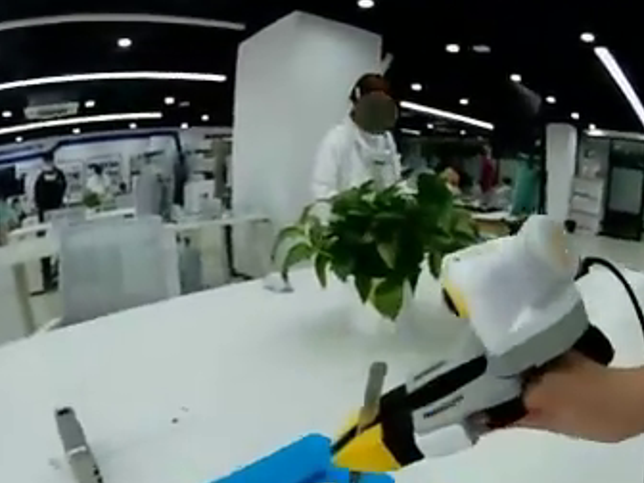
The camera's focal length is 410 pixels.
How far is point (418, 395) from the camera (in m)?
0.27
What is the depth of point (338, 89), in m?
2.83
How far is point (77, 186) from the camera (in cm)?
385.8
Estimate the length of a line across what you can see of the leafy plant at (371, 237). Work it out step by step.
Real size: about 23.0 cm
Opposite edges: (333, 198), (417, 285)
Size in pixels = sqrt((417 - 333)^2 + (285 - 198)^2) = 121 px
